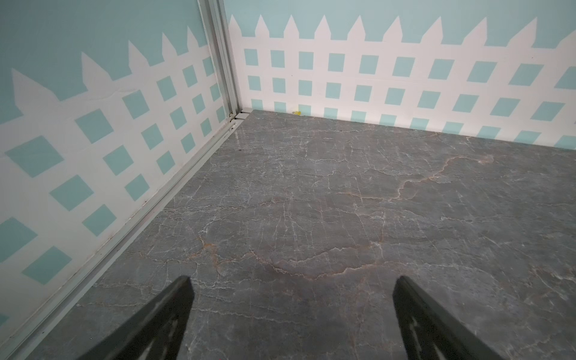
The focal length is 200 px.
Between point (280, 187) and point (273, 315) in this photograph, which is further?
point (280, 187)

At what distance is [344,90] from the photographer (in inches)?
16.33

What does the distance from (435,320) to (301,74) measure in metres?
0.427

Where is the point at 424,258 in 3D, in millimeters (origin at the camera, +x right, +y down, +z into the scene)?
(136, 80, 205)

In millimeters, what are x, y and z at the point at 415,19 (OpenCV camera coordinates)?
(199, -231, 320)

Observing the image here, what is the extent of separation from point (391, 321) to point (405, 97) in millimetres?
363

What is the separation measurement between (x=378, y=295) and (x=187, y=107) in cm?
40.2

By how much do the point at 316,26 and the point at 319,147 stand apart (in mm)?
207

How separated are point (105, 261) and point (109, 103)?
0.183 meters

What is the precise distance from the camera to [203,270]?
0.662 feet

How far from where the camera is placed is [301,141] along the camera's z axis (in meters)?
0.361

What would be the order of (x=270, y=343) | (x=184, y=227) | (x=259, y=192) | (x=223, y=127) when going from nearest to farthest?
(x=270, y=343), (x=184, y=227), (x=259, y=192), (x=223, y=127)

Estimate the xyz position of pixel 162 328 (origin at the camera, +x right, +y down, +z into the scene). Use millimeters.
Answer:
(-49, 54, 76)

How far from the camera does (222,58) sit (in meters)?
0.419

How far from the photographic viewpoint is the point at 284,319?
17.1cm

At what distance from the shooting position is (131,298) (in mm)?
185

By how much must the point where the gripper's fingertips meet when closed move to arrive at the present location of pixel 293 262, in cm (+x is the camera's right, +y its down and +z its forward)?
(0.3, 3.3, 11.2)

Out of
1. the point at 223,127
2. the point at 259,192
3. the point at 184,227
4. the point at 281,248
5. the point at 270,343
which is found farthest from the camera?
the point at 223,127

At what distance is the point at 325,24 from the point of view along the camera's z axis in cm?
35.8

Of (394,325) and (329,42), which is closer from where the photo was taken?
(394,325)

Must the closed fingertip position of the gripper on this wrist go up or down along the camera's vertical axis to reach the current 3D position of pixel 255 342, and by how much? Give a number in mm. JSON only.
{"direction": "down", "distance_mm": 75}

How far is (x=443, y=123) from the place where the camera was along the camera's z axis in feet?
1.302

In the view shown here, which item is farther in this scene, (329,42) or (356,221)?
(329,42)

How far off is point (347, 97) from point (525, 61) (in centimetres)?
26.9

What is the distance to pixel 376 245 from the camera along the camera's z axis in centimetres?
21.6

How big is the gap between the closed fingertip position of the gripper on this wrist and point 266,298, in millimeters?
106

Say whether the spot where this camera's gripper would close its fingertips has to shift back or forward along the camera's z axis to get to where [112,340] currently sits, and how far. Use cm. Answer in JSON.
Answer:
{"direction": "back", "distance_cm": 3.5}
